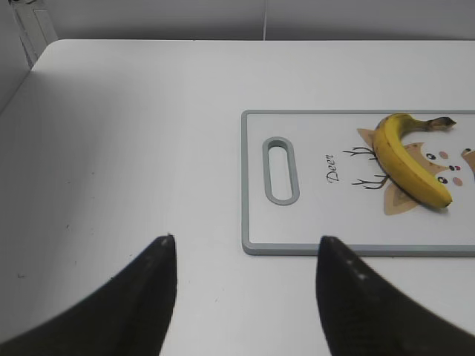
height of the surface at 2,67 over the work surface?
0.046m.
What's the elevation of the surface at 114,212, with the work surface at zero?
0.000m.
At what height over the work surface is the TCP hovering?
0.240m.
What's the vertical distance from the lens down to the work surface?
0.351m.
